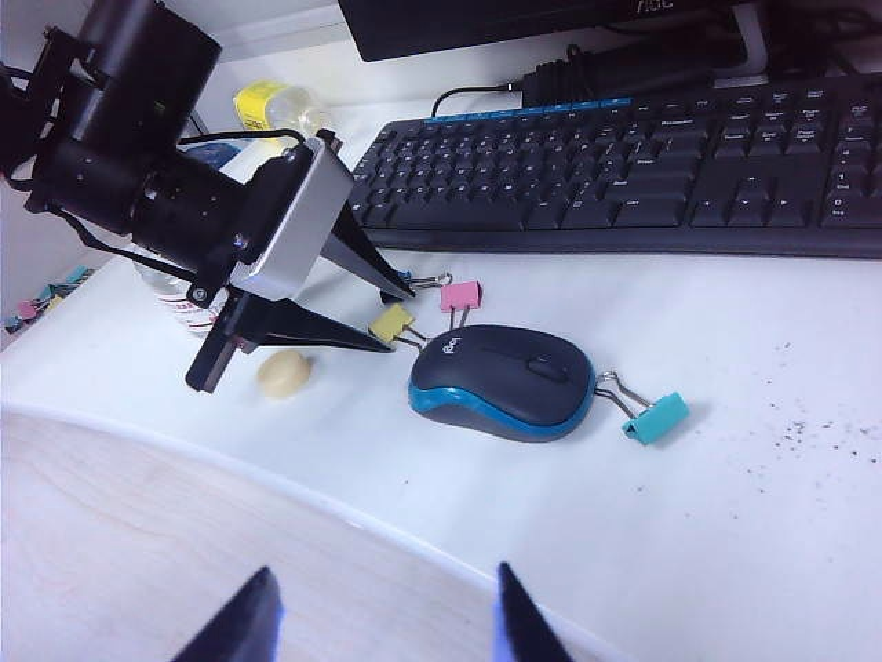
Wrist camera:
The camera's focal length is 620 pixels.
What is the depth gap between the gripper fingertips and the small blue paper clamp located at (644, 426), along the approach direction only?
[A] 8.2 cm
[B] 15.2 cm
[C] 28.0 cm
[B]
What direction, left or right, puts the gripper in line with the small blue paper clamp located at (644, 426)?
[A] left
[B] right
[B]
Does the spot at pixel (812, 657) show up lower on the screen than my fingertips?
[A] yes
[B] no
[A]
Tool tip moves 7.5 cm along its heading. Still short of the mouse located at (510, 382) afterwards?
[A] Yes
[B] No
[A]
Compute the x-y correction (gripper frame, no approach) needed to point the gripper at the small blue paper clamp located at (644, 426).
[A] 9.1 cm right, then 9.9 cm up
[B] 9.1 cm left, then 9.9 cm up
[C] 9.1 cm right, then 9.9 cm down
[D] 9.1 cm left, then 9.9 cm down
[C]
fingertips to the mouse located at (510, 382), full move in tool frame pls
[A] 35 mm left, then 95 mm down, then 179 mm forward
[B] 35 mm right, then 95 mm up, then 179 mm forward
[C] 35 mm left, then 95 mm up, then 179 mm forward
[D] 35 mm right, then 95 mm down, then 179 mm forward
[D]
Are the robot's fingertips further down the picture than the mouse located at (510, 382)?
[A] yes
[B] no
[A]
